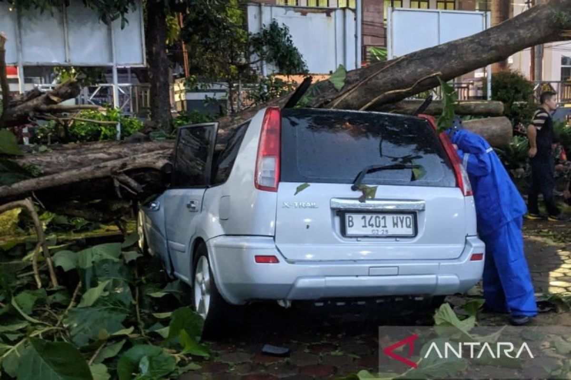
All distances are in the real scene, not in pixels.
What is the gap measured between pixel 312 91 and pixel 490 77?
821 centimetres

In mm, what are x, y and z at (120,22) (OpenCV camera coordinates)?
(-2799, -2847, 10383)

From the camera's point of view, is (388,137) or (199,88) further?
(199,88)

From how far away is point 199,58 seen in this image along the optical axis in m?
11.7

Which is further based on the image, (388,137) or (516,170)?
(516,170)

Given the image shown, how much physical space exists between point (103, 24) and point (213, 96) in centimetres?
272

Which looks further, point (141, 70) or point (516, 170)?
point (141, 70)

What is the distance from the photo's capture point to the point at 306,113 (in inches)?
159

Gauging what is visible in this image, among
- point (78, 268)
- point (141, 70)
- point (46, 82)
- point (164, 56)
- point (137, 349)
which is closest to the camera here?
point (137, 349)

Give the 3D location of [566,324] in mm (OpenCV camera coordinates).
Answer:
(2098, 1005, 4574)

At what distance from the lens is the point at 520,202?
15.2 ft

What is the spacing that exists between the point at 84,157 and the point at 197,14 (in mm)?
5550

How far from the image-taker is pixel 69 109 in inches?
220

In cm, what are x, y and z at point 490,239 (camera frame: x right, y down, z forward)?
(156, 38, 464)

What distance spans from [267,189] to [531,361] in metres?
1.96

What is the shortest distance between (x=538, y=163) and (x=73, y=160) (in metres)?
6.64

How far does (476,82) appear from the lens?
51.0 feet

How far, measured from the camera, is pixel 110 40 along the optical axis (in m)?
10.3

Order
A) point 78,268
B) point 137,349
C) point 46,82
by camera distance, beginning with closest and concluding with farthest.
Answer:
point 137,349, point 78,268, point 46,82

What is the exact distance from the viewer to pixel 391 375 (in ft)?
10.8

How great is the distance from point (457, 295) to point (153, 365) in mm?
3047

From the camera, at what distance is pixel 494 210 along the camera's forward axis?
456cm

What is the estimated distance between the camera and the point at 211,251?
3.96 meters
